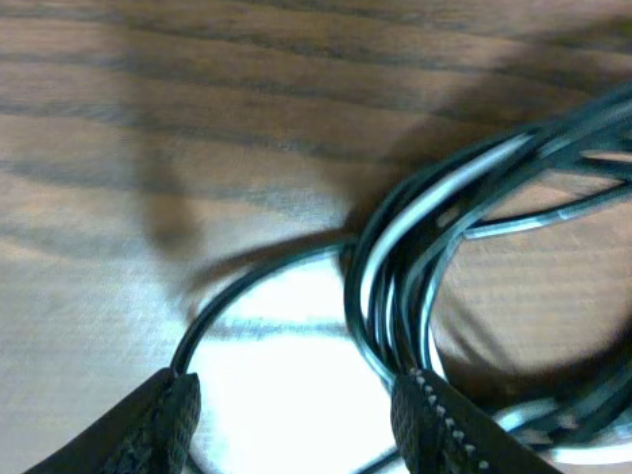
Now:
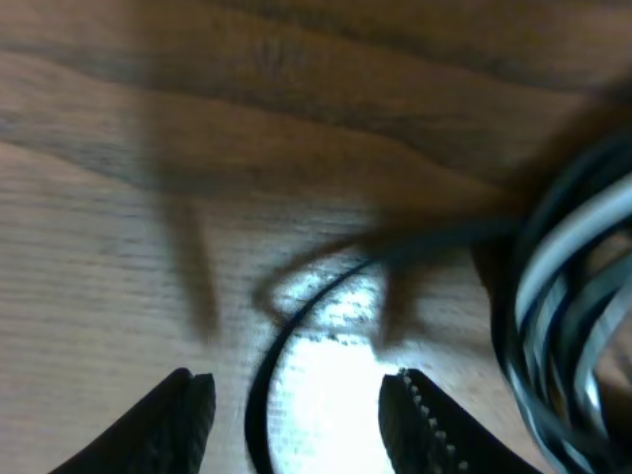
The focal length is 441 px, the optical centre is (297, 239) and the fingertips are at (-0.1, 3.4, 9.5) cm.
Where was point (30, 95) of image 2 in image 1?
out of view
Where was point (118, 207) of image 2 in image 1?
[59, 275]
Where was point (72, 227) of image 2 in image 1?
[23, 294]
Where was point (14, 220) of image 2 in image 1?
out of view
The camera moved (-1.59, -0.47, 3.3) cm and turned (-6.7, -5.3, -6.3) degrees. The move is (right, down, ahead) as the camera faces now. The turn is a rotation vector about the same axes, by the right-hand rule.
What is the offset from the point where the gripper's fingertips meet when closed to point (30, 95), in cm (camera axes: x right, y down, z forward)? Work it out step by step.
Same point in image 1: out of view, so can't triangulate
Estimated depth ~ 8.2 cm
Right of the camera = (x - centre x) * depth / focal length = (30 - 297) * 8.2 / 441 = -5.0 cm
Down from the camera = (y - centre y) * depth / focal length = (95 - 239) * 8.2 / 441 = -2.7 cm
From the fingertips = (right, down, depth) - fingertips = (-5.0, -2.7, 8.2) - (-0.1, 3.4, 9.5) = (-4.9, -6.1, -1.3) cm
Would the fingertips close on that exact spot? no
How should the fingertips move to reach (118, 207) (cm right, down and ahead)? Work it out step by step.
Same point in image 1: (59, 275)
Lens distortion: small
Without the rotation = (59, 275) rotated by (6.7, 5.3, 6.3) degrees = (110, 200)
Disparity in x = 110 - 118 = -8 px, too small to triangulate
Estimated depth ~ 9.1 cm
Right of the camera = (x - centre x) * depth / focal length = (118 - 297) * 9.1 / 441 = -3.7 cm
Down from the camera = (y - centre y) * depth / focal length = (207 - 239) * 9.1 / 441 = -0.7 cm
From the fingertips = (right, down, depth) - fingertips = (-3.7, -0.7, 9.1) - (-0.1, 3.4, 9.5) = (-3.6, -4.1, -0.4) cm
Would the fingertips close on that exact spot? no
